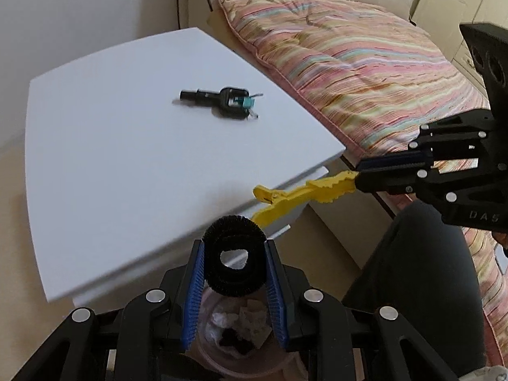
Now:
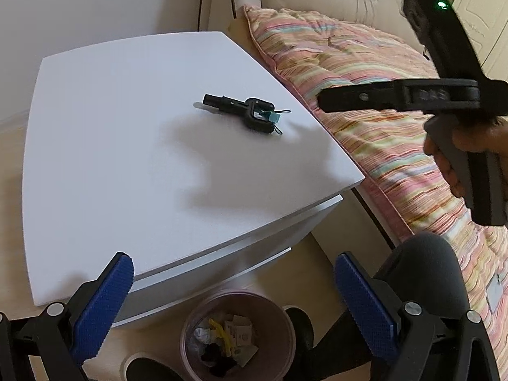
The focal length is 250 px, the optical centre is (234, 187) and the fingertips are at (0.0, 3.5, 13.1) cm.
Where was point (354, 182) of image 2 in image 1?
[333, 154]
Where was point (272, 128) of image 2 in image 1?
[247, 113]
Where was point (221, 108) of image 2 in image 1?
[198, 102]
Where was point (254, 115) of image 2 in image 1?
[229, 104]
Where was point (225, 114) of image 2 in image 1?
[202, 107]
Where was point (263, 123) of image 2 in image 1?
[237, 109]
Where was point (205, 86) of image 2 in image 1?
[181, 83]
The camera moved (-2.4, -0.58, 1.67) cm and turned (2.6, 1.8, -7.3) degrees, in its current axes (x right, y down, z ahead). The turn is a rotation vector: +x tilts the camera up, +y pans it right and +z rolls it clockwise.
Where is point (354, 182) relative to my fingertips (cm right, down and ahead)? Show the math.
Same point in image 1: (333, 154)
Lens distortion: too large to triangulate
Estimated depth ≈ 26.1 cm
Right of the camera ≈ 13.6 cm
Down from the camera ≈ -0.6 cm
From the fingertips = (right, down, depth) - fingertips = (13.6, -0.6, 26.1) - (0.0, 3.5, 13.1) = (13.6, -4.1, 13.0) cm
Would closing now pinch that exact spot? no
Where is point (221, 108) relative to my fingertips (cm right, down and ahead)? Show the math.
Same point in image 1: (198, 102)
Lens distortion: small
With the camera's turn undone = (198, 102) rotated by (-2.6, -1.8, 7.3) degrees = (201, 110)
Shift in x = 201 - 221 = -20 px
Pixels from centre = 201 - 234 = -33 px
Depth = (focal length * move right - pixels from centre * move ahead) / shift = (250 * (-2.4) - (-33) * 1.67) / (-20) = (-600 - (-55.11)) / (-20) = -544.89 / (-20) = 27.2 cm
Right of the camera ≈ -1.4 cm
Down from the camera ≈ -8.9 cm
From the fingertips = (right, down, depth) - fingertips = (-1.4, -8.9, 27.2) - (0.0, 3.5, 13.1) = (-1.4, -12.4, 14.1) cm
Would closing now pinch that exact spot? no
